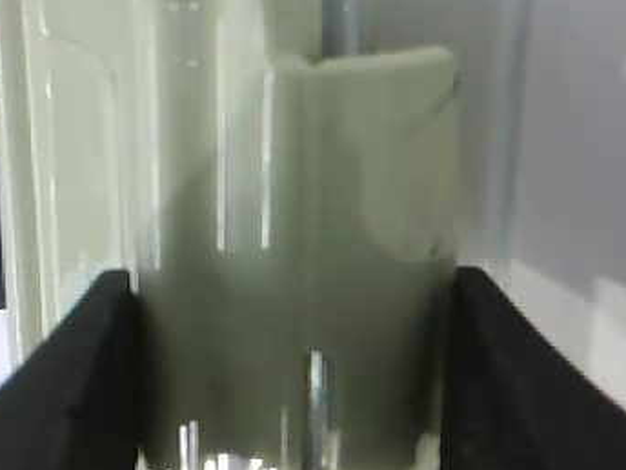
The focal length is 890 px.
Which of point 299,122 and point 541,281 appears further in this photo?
point 541,281

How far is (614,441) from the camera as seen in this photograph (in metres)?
0.081

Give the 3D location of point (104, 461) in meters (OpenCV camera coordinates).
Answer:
(-0.021, 0.023, 0.093)

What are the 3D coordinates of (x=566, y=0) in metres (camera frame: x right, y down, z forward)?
(0.036, -0.033, 0.125)

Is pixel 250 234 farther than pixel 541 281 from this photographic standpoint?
No

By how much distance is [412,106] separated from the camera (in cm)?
9.2

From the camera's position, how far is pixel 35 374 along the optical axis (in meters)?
0.090

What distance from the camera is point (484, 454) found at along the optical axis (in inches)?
3.76

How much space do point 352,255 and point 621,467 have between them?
0.109 feet

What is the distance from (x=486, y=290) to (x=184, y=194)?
3.8 cm

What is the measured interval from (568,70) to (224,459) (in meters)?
0.071

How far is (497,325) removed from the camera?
10.1 centimetres

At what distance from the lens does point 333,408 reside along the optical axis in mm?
103

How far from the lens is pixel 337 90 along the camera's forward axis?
0.289 feet

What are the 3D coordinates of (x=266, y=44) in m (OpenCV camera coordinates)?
(-0.005, -0.019, 0.088)

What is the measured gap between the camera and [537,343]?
0.319ft

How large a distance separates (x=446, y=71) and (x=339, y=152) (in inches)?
0.57

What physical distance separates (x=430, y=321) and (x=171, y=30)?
4.5 centimetres

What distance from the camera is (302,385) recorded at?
101 mm

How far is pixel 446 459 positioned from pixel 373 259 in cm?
2.9

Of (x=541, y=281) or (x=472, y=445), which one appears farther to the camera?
(x=541, y=281)
